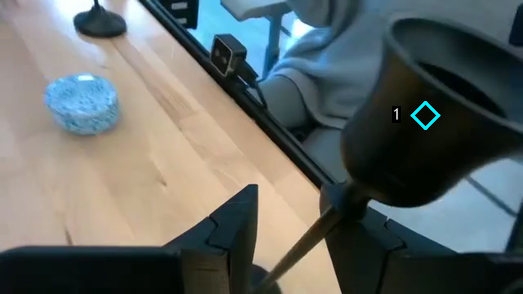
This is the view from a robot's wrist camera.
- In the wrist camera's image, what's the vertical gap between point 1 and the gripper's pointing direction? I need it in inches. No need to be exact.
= up by 2
